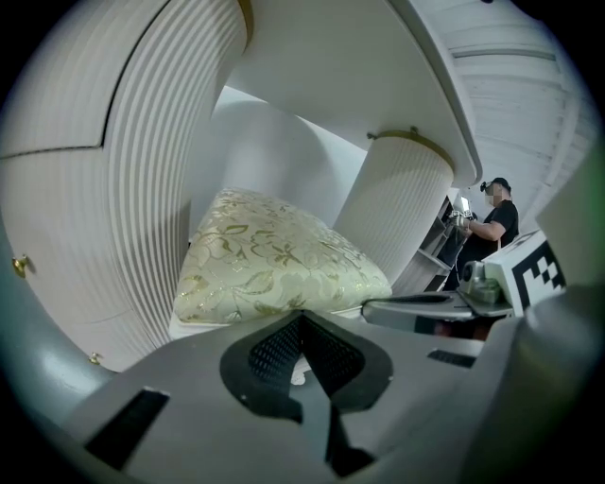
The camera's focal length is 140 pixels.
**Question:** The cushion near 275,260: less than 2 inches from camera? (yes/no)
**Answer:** No

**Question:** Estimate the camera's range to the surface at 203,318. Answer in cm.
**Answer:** 8.0 centimeters, roughly.

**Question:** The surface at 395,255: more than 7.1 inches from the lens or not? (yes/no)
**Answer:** Yes

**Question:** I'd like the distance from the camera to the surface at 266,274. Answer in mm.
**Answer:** It's 104 millimeters away.

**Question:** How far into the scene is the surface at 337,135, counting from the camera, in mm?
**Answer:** About 493 millimeters.

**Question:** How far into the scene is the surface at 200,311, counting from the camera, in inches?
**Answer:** The camera is 3.1 inches from the surface at 200,311.

